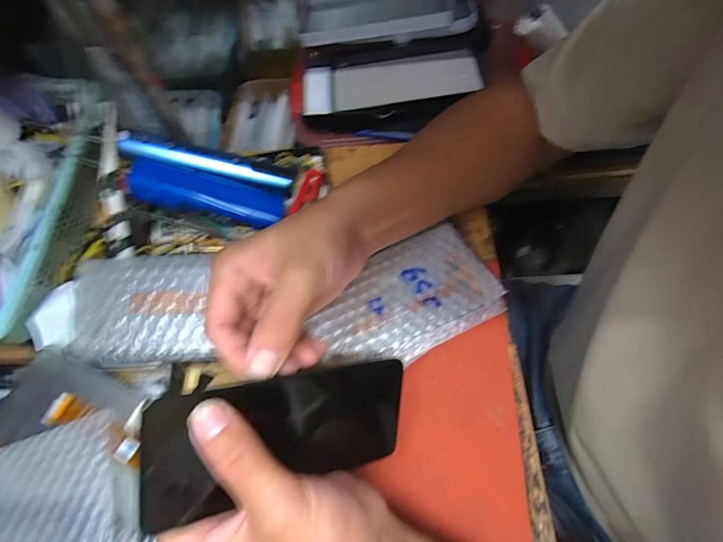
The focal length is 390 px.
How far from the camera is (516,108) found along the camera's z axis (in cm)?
34.8

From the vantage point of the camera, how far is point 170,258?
33.6 cm

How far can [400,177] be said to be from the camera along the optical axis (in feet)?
0.971

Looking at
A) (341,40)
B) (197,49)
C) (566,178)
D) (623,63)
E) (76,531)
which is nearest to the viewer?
(76,531)

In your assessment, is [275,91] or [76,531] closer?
[76,531]

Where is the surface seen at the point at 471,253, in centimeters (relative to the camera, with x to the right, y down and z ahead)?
(9.7, -1.5, 34.7)

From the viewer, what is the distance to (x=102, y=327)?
315mm

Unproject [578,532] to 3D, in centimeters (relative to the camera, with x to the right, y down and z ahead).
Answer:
(20.0, 24.2, 36.1)

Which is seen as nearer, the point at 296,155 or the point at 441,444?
the point at 441,444

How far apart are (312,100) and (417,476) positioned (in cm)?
43.1

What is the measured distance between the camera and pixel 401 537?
0.223 m

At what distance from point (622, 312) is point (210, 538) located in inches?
12.18

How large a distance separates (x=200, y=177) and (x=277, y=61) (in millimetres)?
356

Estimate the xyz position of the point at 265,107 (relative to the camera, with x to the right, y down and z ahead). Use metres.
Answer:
(-0.141, -0.240, 0.575)

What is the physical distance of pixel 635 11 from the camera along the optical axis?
25.9cm

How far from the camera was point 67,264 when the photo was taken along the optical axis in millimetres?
348

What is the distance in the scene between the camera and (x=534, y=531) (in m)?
0.274

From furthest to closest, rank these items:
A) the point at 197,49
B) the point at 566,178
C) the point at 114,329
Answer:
the point at 197,49 → the point at 566,178 → the point at 114,329

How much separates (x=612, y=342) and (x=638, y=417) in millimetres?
55

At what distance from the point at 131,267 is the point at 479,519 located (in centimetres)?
33.2

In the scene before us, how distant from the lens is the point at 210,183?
353 millimetres

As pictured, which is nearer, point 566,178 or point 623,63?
point 623,63

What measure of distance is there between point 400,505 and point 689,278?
0.799 feet
